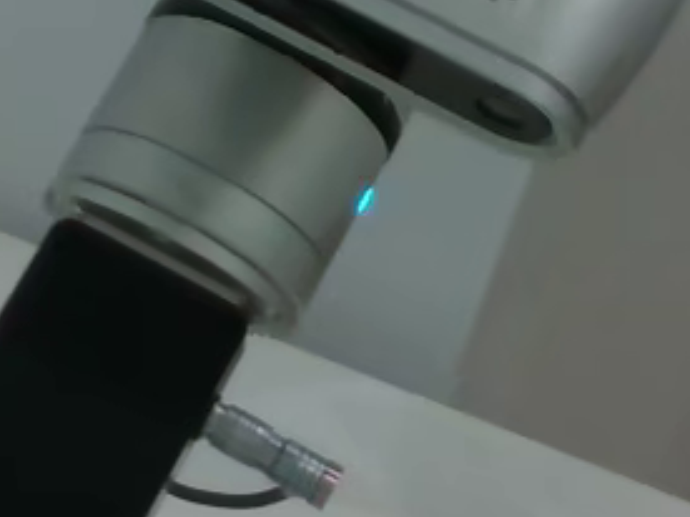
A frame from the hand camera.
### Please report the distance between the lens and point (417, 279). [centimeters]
About 89.8 centimeters.

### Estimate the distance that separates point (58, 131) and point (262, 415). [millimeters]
Straight line: 243 millimeters.

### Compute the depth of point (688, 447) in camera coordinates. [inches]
It's roughly 73.2 inches from the lens.

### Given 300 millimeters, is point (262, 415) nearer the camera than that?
No.

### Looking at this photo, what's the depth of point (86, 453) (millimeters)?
Maybe 284 millimeters.

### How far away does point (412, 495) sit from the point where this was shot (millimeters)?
It's roughly 738 millimeters from the lens.

